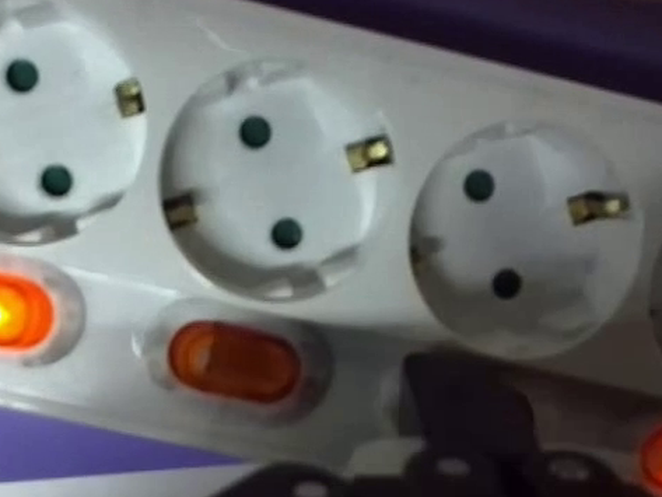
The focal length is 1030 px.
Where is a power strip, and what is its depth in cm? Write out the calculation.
Position in the image: (280, 196)
Opposite edges: (183, 441), (282, 11)
Size in pixels = √((282 − 183)² + (441 − 11)²) = 441 px
True size ≈ 7.3 cm
Distance from the camera = focal length × true size / size in pixels = 1030 × 7.3 / 441 = 17.0 cm
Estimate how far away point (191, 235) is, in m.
0.182
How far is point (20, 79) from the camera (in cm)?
18.1
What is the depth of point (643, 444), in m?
0.180
